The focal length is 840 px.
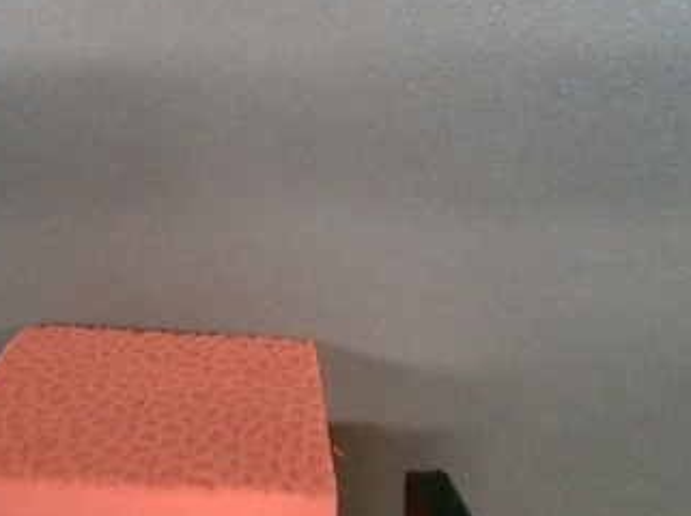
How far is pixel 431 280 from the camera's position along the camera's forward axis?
165 millimetres

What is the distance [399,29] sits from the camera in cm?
15.1

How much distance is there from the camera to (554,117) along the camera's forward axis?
6.21 inches

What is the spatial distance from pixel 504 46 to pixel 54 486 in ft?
0.347

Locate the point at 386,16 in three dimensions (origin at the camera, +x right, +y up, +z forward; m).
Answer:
(0.007, 0.044, 0.150)

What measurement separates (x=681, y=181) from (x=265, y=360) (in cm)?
8.3

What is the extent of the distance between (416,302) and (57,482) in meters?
0.078

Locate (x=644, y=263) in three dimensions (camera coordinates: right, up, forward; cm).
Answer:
(5.5, -0.1, 16.6)

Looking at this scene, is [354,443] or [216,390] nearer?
[216,390]

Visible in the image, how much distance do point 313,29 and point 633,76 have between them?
0.058 metres

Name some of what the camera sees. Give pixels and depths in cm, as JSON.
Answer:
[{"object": "orange block", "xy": [130, 506], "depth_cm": 11.4}]

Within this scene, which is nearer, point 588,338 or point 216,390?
point 216,390

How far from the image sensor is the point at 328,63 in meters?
0.152

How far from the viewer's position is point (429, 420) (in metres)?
0.173

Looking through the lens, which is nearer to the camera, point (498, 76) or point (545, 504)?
point (498, 76)

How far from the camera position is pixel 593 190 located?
0.531ft

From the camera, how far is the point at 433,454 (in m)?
0.175

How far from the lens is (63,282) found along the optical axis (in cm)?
16.0
